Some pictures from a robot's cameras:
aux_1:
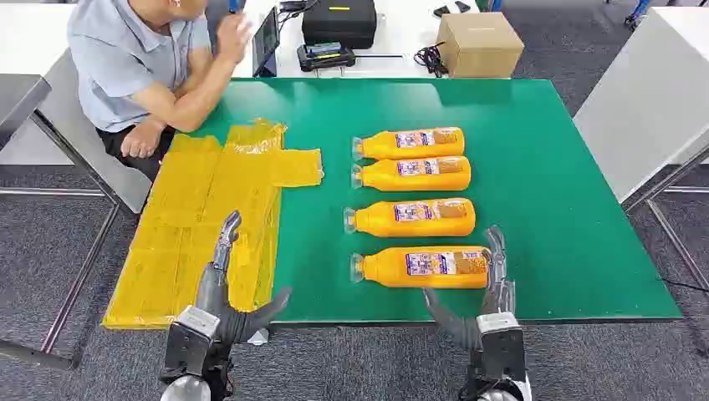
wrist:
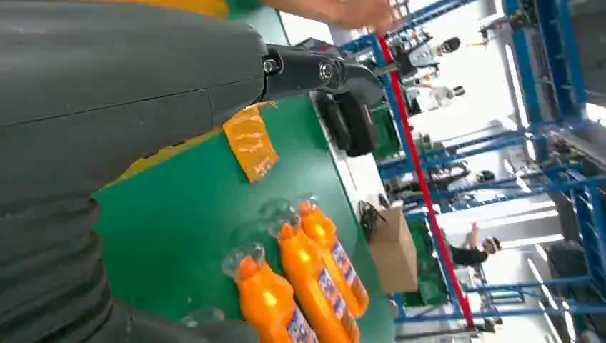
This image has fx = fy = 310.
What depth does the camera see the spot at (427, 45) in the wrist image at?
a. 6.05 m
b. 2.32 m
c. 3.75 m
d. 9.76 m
c. 3.75 m
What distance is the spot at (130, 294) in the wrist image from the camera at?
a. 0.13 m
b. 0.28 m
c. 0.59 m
b. 0.28 m
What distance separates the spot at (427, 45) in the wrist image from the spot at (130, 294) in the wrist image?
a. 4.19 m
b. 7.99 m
a. 4.19 m
